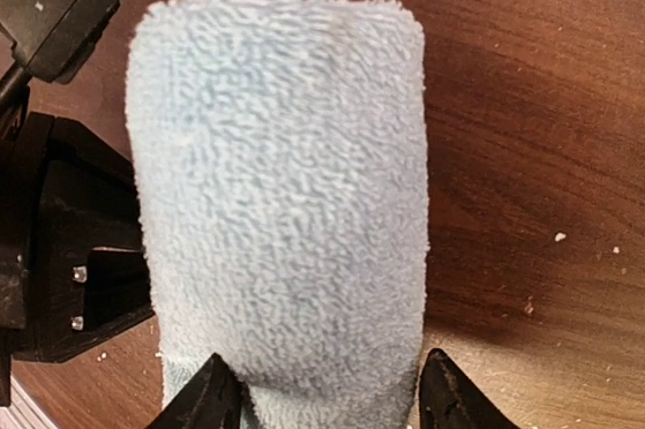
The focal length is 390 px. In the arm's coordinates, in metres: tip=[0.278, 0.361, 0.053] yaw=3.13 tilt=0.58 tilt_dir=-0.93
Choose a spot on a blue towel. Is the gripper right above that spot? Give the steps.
Blue towel: pixel (276, 105)
Spot straight below the gripper: (328, 370)
Offset right in the picture ~ 0.002 m
Offset up in the picture ~ 0.064 m
Picture right, in the arm's axes = (cos(yaw), sin(yaw)) = (cos(3.13), sin(3.13)) = (-1.000, 0.012)
Picture up, in the arm's axes = (-sin(yaw), cos(yaw)) = (-0.012, -1.000)
Move = offset right * picture right + offset up * picture up = 0.002 * (-1.000, 0.012) + 0.064 * (-0.012, -1.000) = (-0.003, -0.064) m
Target = tip + move = (0.278, 0.361) + (-0.003, -0.064) = (0.275, 0.297) m
Length of the move = sqrt((-0.003)**2 + (-0.064)**2) = 0.064 m
Lined up (within 0.02 m)? 0.064 >= 0.02, so no
